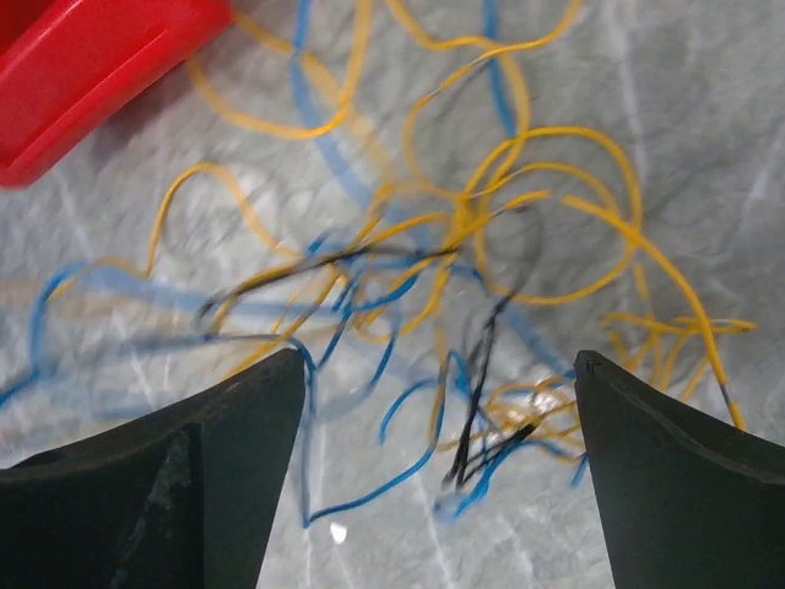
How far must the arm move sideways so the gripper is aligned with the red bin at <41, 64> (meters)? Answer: left: 0.116
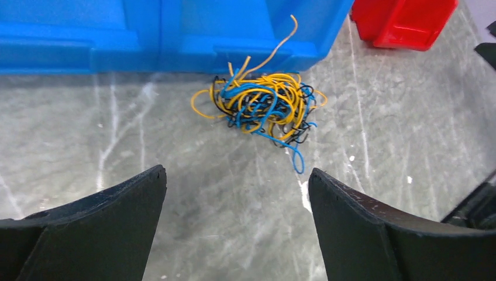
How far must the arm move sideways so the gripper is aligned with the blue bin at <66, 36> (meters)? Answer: left: 0.101
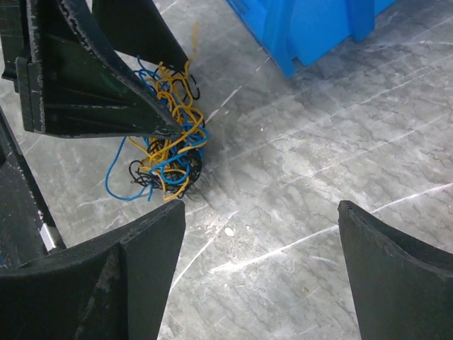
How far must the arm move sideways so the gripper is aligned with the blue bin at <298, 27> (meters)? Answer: right: 0.022
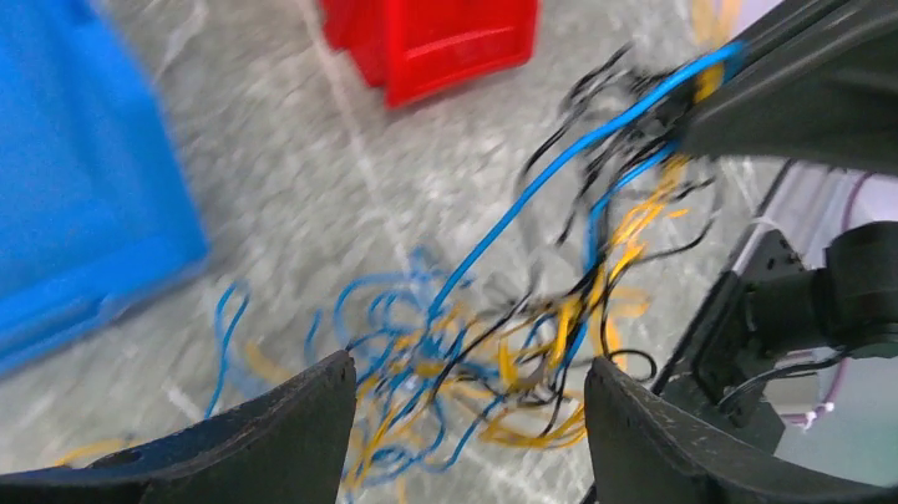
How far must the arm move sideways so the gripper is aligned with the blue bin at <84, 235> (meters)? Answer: left: 0.174
